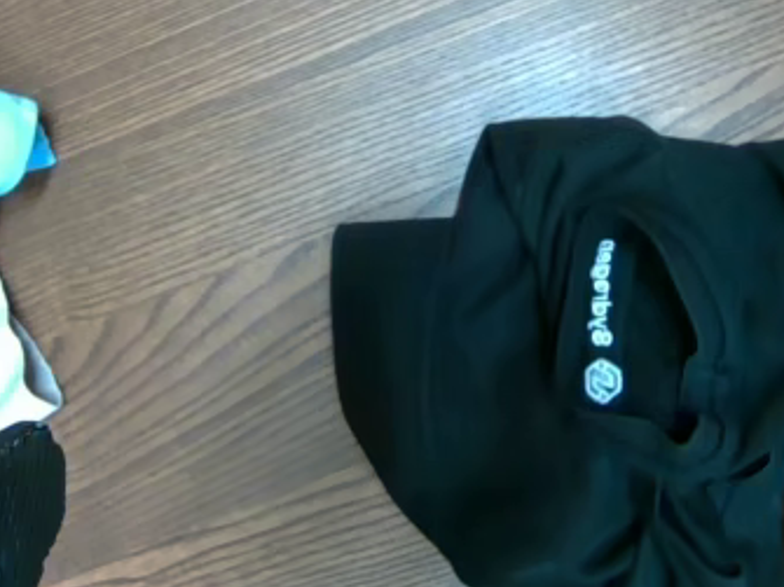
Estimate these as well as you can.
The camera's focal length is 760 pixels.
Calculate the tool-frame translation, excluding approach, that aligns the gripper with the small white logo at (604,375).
You'd move 82 mm to the right and 155 mm down.
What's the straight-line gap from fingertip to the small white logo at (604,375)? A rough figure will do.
It measures 272 mm.
